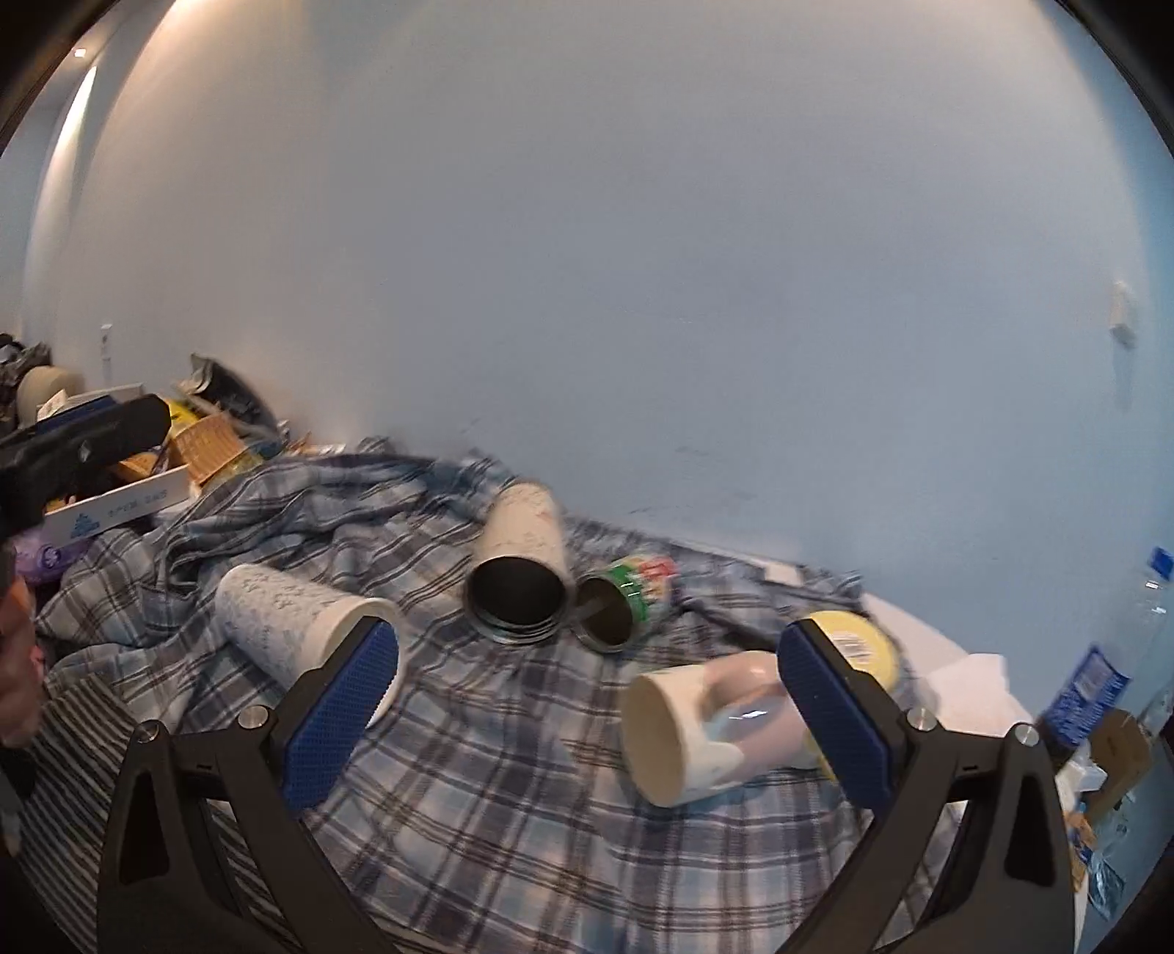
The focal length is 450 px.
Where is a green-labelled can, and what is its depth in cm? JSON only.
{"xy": [628, 602], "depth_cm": 32.5}
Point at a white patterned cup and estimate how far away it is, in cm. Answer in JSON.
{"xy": [294, 628], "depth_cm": 21.0}
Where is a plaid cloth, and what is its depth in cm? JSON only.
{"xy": [470, 793], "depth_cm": 21.5}
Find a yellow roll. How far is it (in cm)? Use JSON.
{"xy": [866, 646], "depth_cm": 24.9}
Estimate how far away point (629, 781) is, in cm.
24.0
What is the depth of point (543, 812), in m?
0.212
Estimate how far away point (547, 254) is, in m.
0.446
